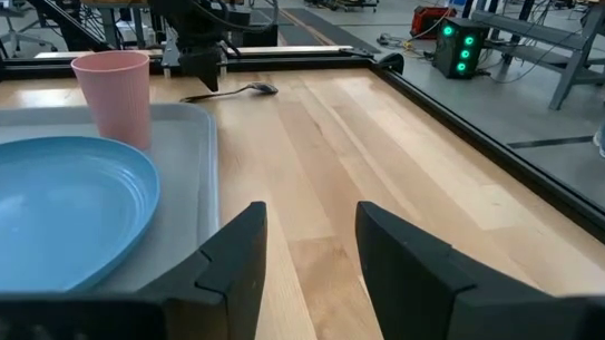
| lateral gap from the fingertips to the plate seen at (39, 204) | 24.1 cm to the left |
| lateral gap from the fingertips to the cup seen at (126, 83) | 17.6 cm to the left |
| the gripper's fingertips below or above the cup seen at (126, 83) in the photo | below |
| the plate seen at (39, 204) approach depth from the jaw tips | 20.6 cm |
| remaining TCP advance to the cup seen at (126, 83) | 29.2 cm |
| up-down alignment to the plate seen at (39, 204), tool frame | 10.7 cm down |
